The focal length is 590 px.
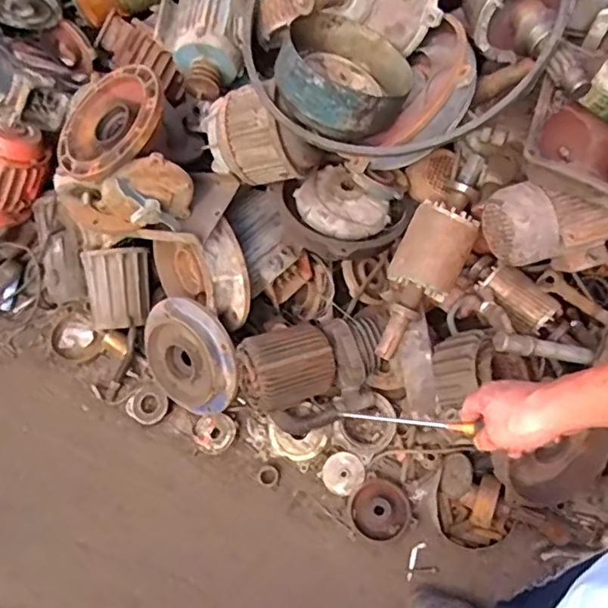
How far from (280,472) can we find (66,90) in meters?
1.028

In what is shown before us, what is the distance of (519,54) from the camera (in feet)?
3.652

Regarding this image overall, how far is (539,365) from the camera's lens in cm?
123.8

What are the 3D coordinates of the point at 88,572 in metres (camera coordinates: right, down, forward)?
(-0.489, 0.608, 1.344)

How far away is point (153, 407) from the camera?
1.449m

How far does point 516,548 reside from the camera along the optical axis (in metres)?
1.252

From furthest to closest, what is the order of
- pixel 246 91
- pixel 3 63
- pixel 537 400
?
pixel 3 63, pixel 246 91, pixel 537 400

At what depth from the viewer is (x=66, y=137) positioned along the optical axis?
1.196 m

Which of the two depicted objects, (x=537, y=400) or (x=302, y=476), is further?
(x=302, y=476)

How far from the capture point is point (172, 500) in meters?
1.393

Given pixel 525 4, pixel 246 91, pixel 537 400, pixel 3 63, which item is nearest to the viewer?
pixel 537 400

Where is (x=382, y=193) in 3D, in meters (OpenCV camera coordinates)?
(0.167, -0.236, 1.266)

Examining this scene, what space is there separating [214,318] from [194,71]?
538mm

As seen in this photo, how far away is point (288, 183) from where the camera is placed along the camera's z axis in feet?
4.297

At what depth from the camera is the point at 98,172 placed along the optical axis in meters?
1.139

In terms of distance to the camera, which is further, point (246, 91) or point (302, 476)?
point (302, 476)

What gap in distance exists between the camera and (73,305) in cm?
155.8

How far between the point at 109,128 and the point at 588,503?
1258 millimetres

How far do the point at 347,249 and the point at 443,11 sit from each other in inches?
19.51

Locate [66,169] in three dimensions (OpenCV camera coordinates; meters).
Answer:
(-0.469, -0.266, 1.174)

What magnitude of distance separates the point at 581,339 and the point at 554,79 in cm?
54.3

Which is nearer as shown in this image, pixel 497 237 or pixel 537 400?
pixel 537 400

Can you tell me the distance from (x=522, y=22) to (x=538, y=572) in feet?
3.558
